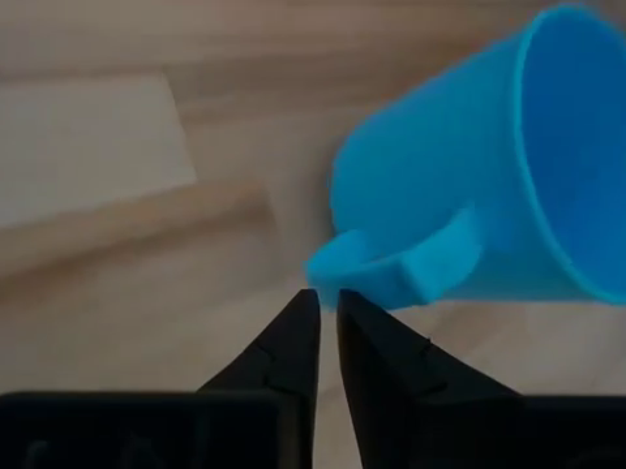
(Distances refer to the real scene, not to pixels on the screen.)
### Please give distance of pixel (581,18) from pixel (321,115). Tell me briefly.
distance from pixel (581,18) to pixel (321,115) is roughly 0.099 meters

### Distance of pixel (132,231) relative to pixel (304,250)? Tell me briefly.
The distance of pixel (304,250) from pixel (132,231) is about 0.070 meters.

### Which one's further back, pixel (321,115) or pixel (361,218)? Answer in a sentence.
Comparing how far pixel (321,115) and pixel (361,218) are from the camera, the farther is pixel (321,115).

### ok so pixel (304,250) and pixel (132,231), which one is further away from the camera in this shot
Answer in a sentence.
Between pixel (132,231) and pixel (304,250), the one that lies farther from the camera is pixel (304,250).

### Tell me which of pixel (581,18) and pixel (371,72) is more distant from the lens. Answer in a sentence.
Of pixel (581,18) and pixel (371,72), the more distant from the viewpoint is pixel (371,72).

